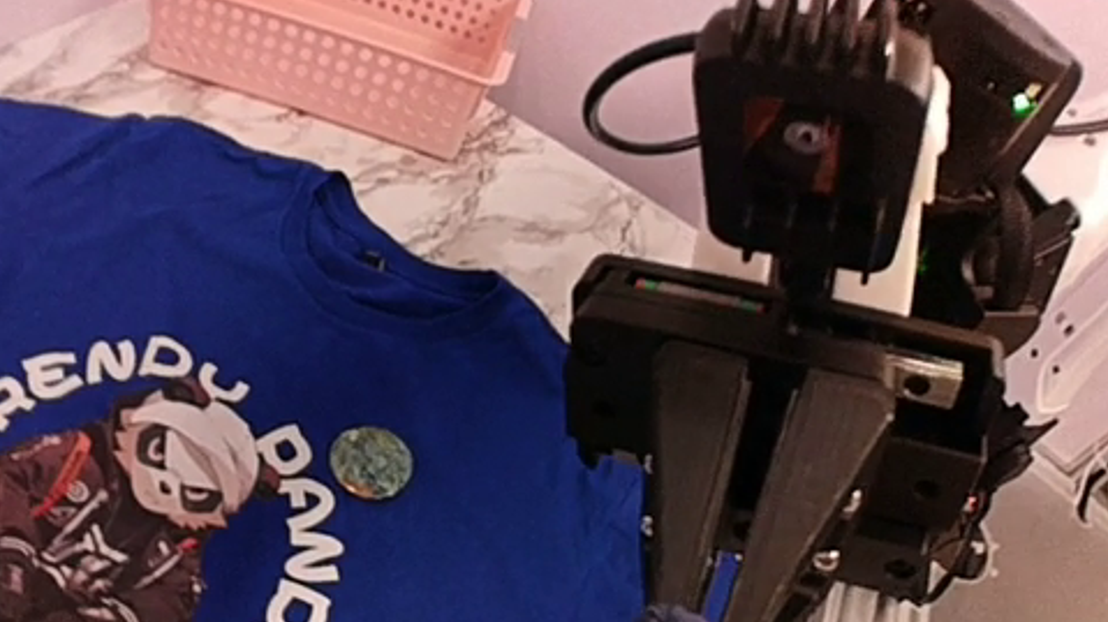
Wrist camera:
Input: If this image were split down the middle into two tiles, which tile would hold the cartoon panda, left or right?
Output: left
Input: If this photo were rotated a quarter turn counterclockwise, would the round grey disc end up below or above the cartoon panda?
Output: above
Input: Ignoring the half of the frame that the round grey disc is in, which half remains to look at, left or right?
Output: right
